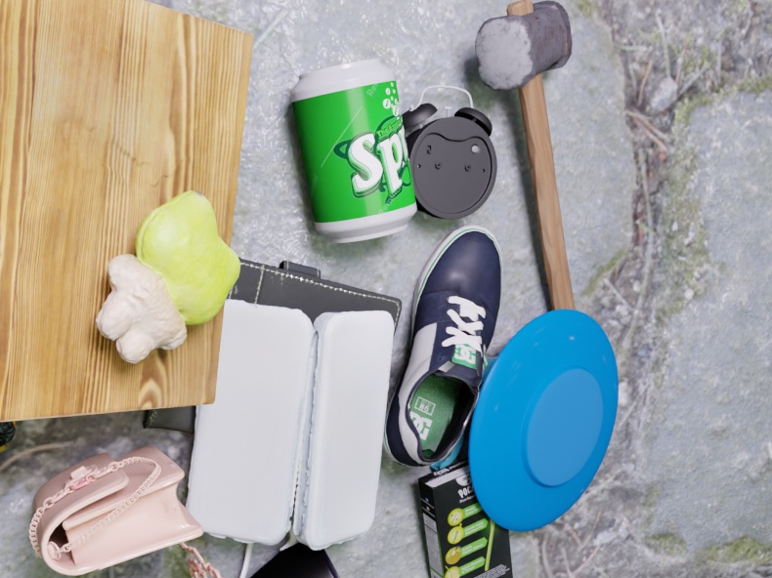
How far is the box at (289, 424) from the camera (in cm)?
76.2
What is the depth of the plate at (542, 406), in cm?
87.1
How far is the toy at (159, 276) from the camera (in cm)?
58.9
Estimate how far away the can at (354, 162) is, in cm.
75.4
